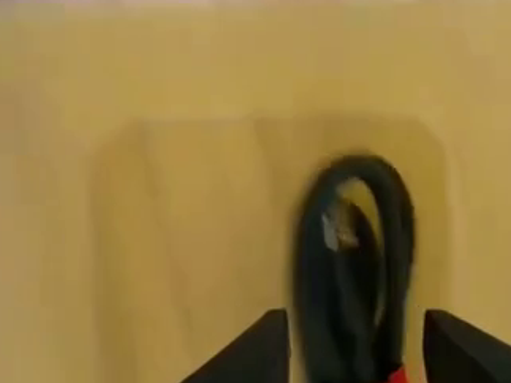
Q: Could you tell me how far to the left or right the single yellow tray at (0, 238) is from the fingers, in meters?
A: 0.110 m to the left.
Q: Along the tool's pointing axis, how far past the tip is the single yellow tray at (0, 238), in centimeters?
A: 5.7 cm.
